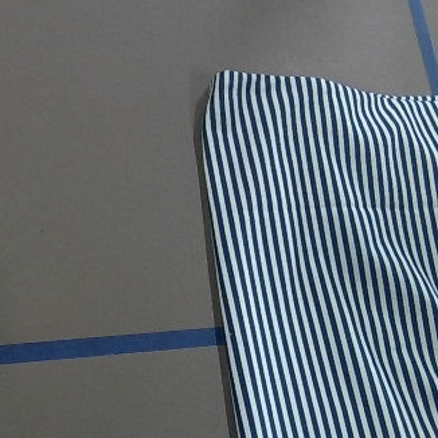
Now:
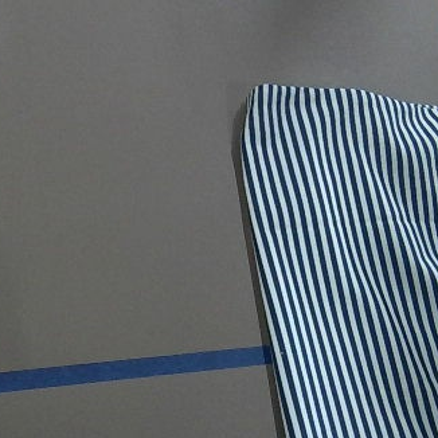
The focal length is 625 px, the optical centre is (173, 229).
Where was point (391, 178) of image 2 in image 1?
[349, 165]
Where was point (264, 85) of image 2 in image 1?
[225, 71]
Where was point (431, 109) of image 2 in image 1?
[391, 99]
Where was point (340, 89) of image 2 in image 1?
[300, 77]
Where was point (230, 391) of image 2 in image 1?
[183, 371]
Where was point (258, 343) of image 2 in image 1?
[211, 324]
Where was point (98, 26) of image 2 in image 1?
[63, 10]
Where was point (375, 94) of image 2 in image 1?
[335, 83]
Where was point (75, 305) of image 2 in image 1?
[32, 284]
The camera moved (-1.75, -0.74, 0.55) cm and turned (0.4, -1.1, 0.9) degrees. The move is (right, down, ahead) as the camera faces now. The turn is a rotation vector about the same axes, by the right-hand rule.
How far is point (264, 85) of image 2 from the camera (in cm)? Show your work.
Same point in image 1: (225, 71)
Lens distortion: small
Without the rotation = (225, 71) rotated by (-0.4, 1.1, -0.9) degrees = (235, 74)
Shift in x = 235 - 264 = -29 px
Pixels from centre = 235 - 173 = 62 px
Depth = (focal length * move right - pixels from centre * move ahead) / shift = (625 * (-1.75) - 62 * 0.55) / (-29) = (-1093.75 - 34.1) / (-29) = -1127.85 / (-29) = 38.9 cm
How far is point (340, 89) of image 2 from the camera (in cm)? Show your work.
Same point in image 1: (300, 77)
Lens distortion: small
Without the rotation = (300, 77) rotated by (-0.4, 1.1, -0.9) degrees = (310, 79)
Shift in x = 310 - 340 = -30 px
Pixels from centre = 310 - 173 = 137 px
Depth = (focal length * move right - pixels from centre * move ahead) / shift = (625 * (-1.75) - 137 * 0.55) / (-30) = (-1093.75 - 75.35) / (-30) = -1169.1 / (-30) = 39.0 cm
